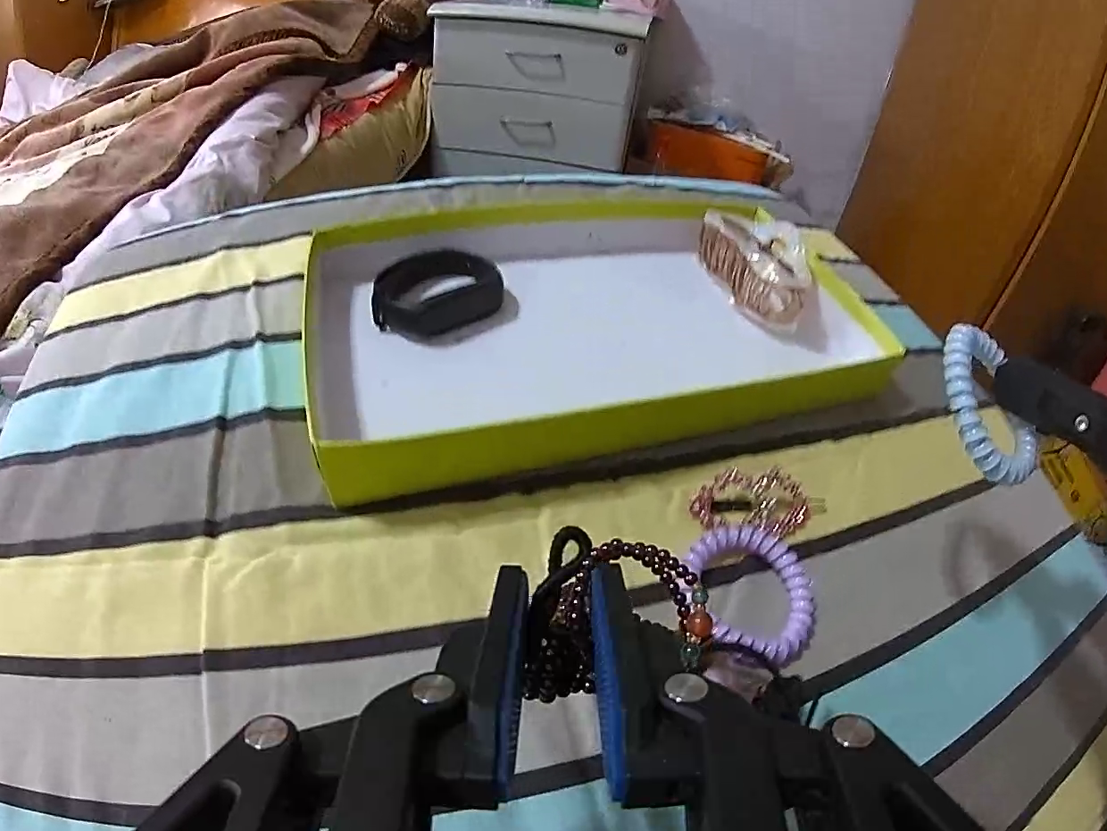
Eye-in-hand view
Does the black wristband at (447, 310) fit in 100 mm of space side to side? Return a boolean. True
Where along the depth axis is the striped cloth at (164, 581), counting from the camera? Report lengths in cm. ~15.5 cm
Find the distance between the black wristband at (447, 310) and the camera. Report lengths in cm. ~24.2 cm
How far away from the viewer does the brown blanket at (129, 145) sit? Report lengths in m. ~0.575 m
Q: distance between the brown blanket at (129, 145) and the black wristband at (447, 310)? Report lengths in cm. ~81.5 cm
